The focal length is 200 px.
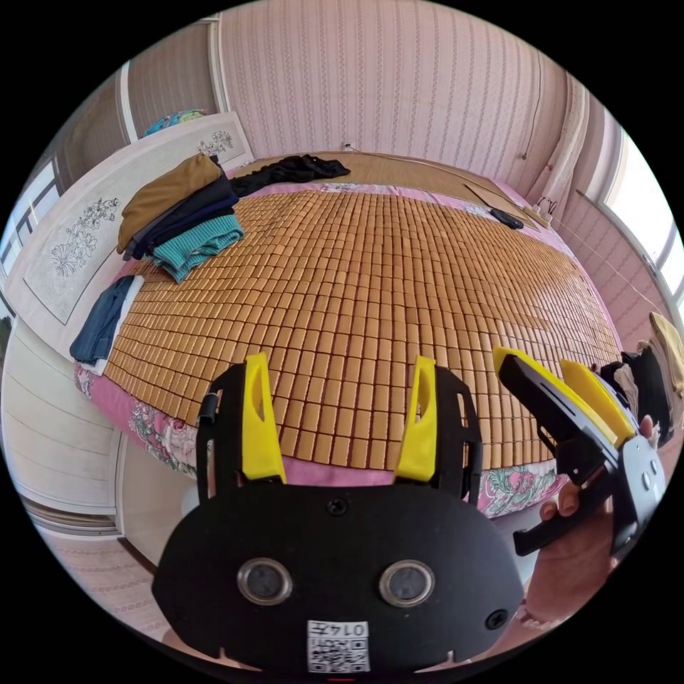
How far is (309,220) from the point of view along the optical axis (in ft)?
1.670

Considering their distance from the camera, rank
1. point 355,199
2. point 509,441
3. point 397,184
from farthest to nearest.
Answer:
point 397,184 > point 355,199 > point 509,441

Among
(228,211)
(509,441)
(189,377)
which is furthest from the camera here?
(228,211)

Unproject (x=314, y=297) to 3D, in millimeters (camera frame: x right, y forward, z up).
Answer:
(-54, 361, 94)

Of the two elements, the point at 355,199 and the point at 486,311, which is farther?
the point at 355,199

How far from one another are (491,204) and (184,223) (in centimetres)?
123.5

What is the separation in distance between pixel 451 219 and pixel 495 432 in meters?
0.646

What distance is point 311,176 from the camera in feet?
2.240

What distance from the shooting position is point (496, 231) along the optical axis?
1.728 feet

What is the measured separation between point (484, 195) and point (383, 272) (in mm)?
996

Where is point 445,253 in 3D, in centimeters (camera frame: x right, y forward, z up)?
(25.6, 43.3, 23.9)

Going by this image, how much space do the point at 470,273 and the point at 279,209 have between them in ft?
2.005

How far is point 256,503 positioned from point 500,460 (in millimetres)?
333

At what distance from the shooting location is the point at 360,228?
48.2cm

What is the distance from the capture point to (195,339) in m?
0.317

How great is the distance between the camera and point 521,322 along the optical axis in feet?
1.091

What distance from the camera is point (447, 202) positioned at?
2.007ft

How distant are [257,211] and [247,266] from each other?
328 millimetres

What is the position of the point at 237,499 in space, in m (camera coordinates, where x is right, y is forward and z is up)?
(-0.031, 0.044, -0.045)

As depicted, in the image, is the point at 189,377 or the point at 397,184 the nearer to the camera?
the point at 189,377

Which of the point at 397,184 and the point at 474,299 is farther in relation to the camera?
the point at 397,184

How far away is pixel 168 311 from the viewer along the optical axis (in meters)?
0.355

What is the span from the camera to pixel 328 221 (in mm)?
503
